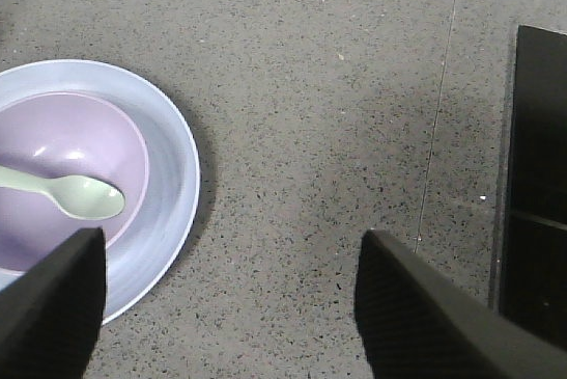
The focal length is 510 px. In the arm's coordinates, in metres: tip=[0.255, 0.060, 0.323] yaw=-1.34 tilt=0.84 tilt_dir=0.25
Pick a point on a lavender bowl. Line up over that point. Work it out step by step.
Lavender bowl: pixel (54, 134)
Going straight down, the gripper lands at: (234, 351)
Gap right in the picture ≈ -0.140 m
Gap up in the picture ≈ 0.154 m
Picture right, in the arm's axes = (cos(yaw), sin(yaw)) = (cos(-1.34), sin(-1.34)) = (0.229, -0.973)
Picture up, in the arm's axes = (-sin(yaw), cos(yaw)) = (0.973, 0.229)
Move = gap right × picture right + gap up × picture up = -0.140 × (0.229, -0.973) + 0.154 × (0.973, 0.229) = (0.118, 0.171) m
Goal = tip + move = (0.255, 0.060) + (0.118, 0.171) = (0.373, 0.231) m
Length of the move = √(0.118² + 0.171²) = 0.208 m
Already lined up (within 0.02 m)? 0.208 ≥ 0.02, so no
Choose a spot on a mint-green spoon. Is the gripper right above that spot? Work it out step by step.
Mint-green spoon: pixel (82, 196)
Going straight down, the gripper lands at: (234, 351)
Gap right in the picture ≈ -0.112 m
Gap up in the picture ≈ 0.102 m
Picture right, in the arm's axes = (cos(yaw), sin(yaw)) = (cos(-1.34), sin(-1.34)) = (0.229, -0.973)
Picture up, in the arm's axes = (-sin(yaw), cos(yaw)) = (0.973, 0.229)
Move = gap right × picture right + gap up × picture up = -0.112 × (0.229, -0.973) + 0.102 × (0.973, 0.229) = (0.074, 0.132) m
Goal = tip + move = (0.255, 0.060) + (0.074, 0.132) = (0.329, 0.192) m
Length of the move = √(0.074² + 0.132²) = 0.151 m
Lined up (within 0.02 m)? 0.151 ≥ 0.02, so no
